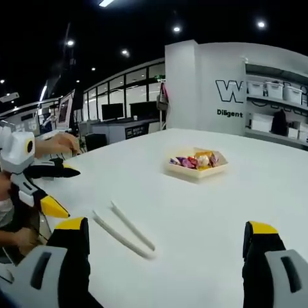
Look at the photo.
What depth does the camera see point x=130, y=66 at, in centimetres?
Estimated at 352.2 centimetres.

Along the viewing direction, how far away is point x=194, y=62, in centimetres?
That's 215.5 centimetres.

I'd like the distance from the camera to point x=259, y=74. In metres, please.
About 1.569 metres from the camera.

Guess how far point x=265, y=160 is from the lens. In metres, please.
Approximately 0.446 metres.

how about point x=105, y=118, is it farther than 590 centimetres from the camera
Nope

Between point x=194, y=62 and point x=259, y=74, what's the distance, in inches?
About 50.7 inches apart.

